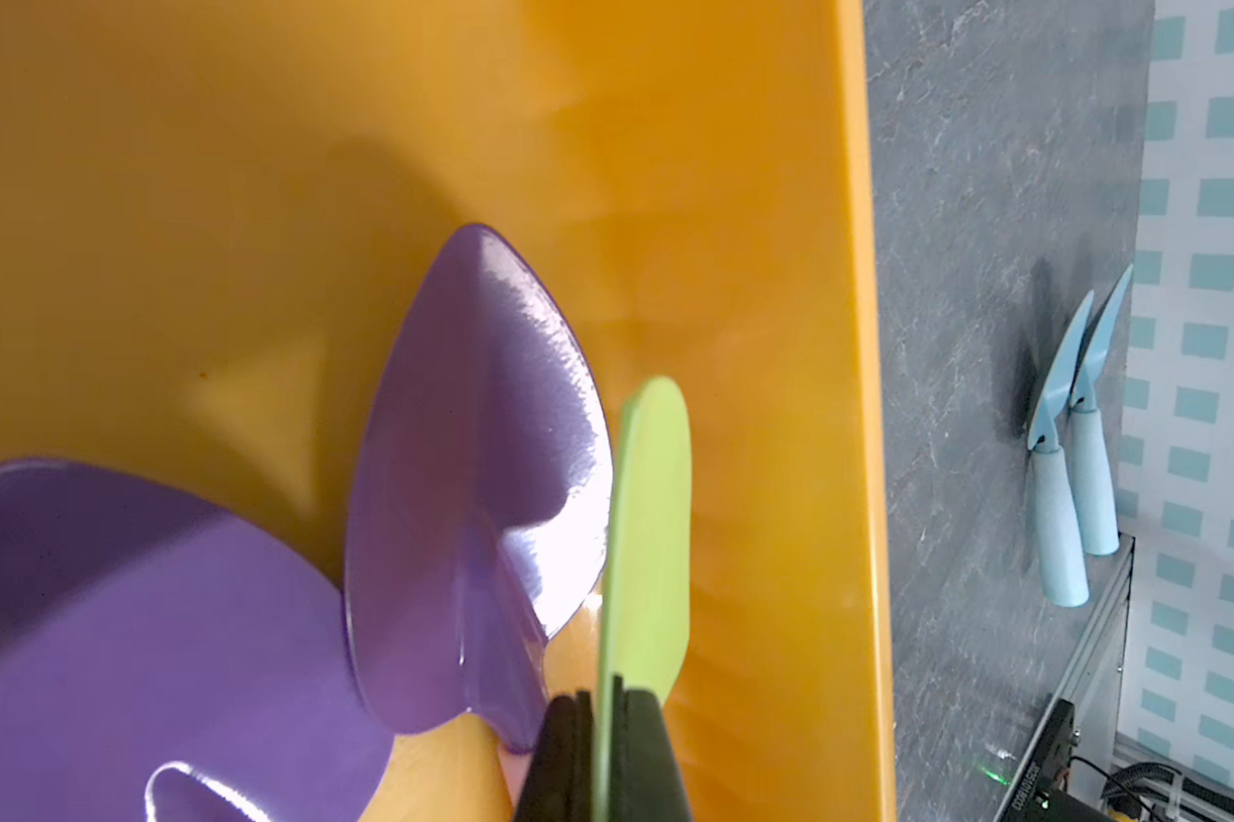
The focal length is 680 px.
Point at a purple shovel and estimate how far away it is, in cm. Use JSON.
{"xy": [480, 497], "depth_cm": 14.4}
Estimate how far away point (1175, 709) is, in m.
0.751
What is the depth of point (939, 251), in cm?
30.4
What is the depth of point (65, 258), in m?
0.098
